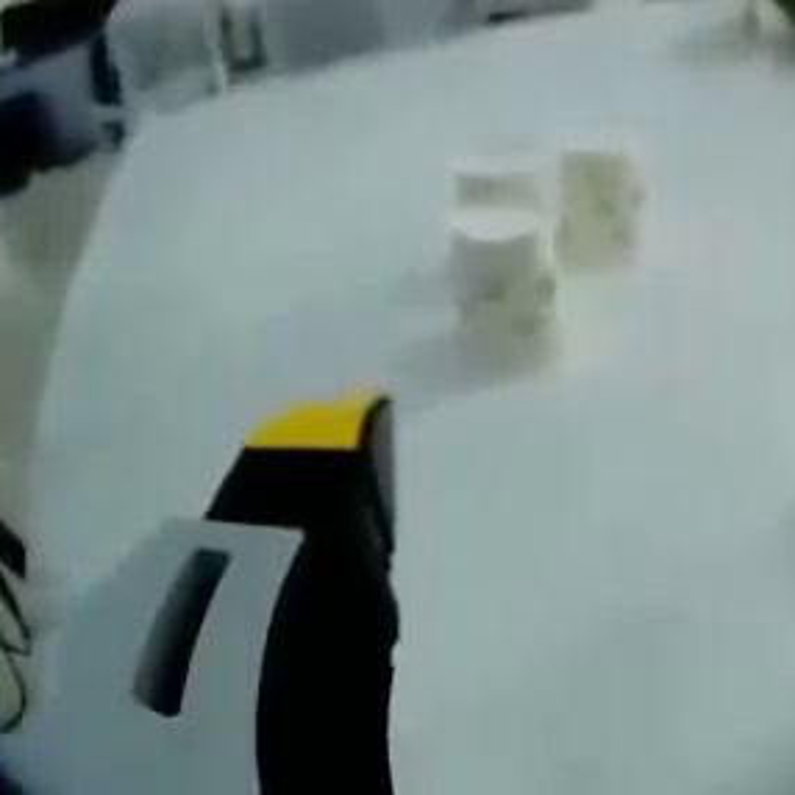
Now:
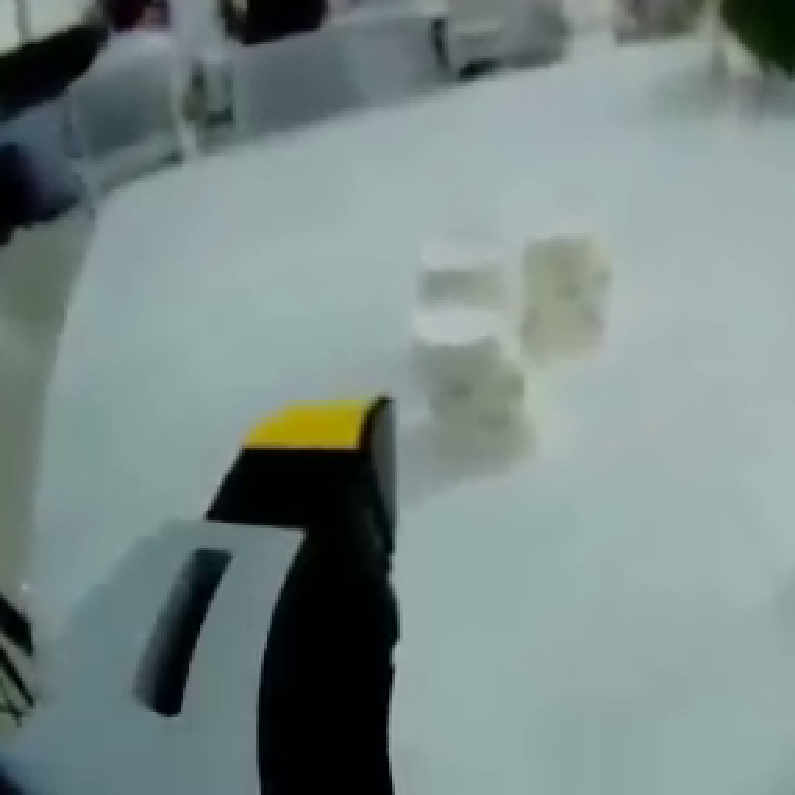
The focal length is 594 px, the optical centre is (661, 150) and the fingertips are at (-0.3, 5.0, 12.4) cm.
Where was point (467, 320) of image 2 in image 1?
[504, 220]
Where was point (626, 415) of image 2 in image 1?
[655, 328]
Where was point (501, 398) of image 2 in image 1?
[535, 301]
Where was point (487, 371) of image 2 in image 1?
[524, 269]
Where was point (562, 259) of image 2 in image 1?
[598, 175]
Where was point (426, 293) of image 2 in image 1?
[462, 196]
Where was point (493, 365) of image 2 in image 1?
[530, 263]
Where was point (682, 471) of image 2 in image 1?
[710, 382]
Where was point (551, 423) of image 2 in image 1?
[580, 336]
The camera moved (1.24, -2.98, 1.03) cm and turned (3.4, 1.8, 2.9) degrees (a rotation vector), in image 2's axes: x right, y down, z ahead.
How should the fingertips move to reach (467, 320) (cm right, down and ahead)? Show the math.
Same point in image 1: (504, 220)
Lens distortion: too large to triangulate
Estimated depth ≈ 29.6 cm
Right of the camera ≈ -10.4 cm
Down from the camera ≈ 9.1 cm
From the fingertips = (right, down, depth) − fingertips = (-10.4, 9.1, 29.6) − (-0.3, 5.0, 12.4) = (-10.1, 4.1, 17.2) cm
Between the fingers? no
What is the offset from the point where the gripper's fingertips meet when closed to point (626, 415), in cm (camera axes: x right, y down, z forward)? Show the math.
Same point in image 1: (655, 328)
Lens distortion: too large to triangulate
Estimated depth ≈ 33.5 cm
Right of the camera ≈ -2.1 cm
Down from the camera ≈ 16.1 cm
From the fingertips = (right, down, depth) − fingertips = (-2.1, 16.1, 33.5) − (-0.3, 5.0, 12.4) = (-1.8, 11.1, 21.1) cm
Between the fingers? no
